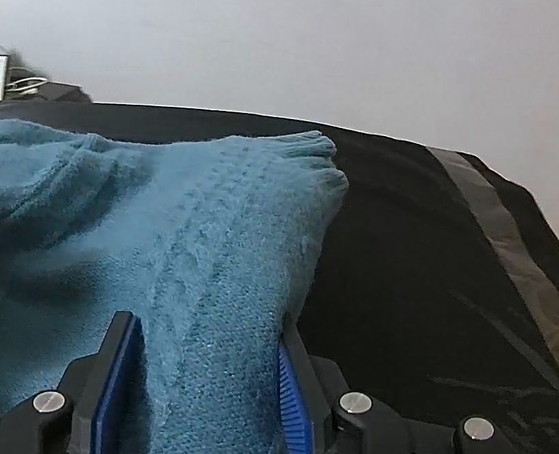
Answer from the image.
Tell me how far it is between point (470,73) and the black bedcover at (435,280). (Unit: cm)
79.5 cm.
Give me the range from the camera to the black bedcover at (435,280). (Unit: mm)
304 mm.
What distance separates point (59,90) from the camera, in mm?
921 mm.
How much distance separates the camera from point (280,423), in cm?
9.3 cm.
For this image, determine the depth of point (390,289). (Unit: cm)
28.6 cm.
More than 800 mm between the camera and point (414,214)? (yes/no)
No.
